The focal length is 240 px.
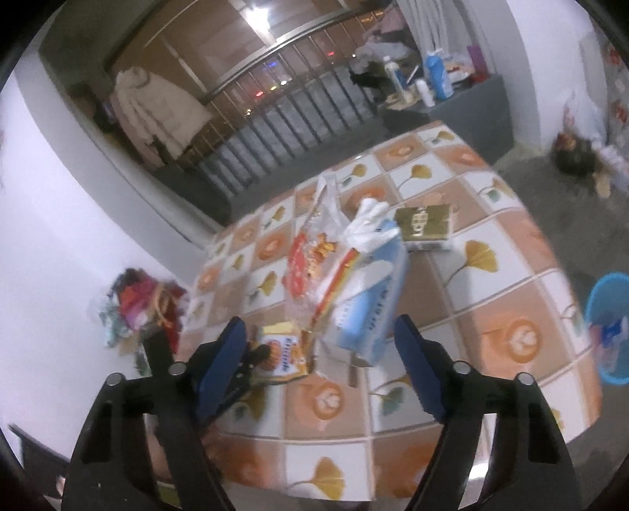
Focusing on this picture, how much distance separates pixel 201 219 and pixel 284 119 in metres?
1.185

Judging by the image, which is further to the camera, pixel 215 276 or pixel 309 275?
pixel 215 276

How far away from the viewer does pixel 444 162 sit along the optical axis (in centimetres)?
32.8

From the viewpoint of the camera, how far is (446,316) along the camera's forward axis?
0.202 m

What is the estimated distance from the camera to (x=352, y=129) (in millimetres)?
1952

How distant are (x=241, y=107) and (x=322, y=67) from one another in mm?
801

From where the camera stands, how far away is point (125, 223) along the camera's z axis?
0.949 m

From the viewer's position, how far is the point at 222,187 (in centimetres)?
235.3

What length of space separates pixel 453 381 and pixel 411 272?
0.647 feet

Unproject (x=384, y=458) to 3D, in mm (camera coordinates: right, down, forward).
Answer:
(53, 167, 147)

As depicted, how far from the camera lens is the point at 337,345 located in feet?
0.578

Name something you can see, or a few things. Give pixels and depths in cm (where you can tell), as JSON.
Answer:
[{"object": "clear bag", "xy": [314, 259]}, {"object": "dark green box", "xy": [425, 226], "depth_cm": 24.8}, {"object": "blue bin", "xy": [609, 314]}, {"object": "blue tissue box", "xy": [369, 307], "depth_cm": 18.1}]

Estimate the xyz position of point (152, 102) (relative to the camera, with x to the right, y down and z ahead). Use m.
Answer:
(-1.284, -1.182, 1.198)

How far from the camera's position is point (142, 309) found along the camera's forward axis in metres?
0.981

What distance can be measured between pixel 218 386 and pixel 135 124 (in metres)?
1.973

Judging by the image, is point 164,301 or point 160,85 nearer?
point 164,301

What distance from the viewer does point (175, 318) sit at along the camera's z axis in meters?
1.086

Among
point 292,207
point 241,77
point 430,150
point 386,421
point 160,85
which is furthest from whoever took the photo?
point 241,77
